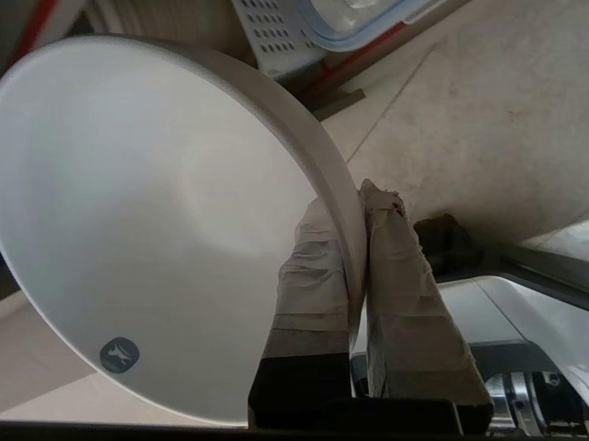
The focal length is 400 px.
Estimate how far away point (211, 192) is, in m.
0.13
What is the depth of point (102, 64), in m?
0.09
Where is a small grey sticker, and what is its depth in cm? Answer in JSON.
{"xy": [119, 354], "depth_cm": 13.2}
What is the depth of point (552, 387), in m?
0.55
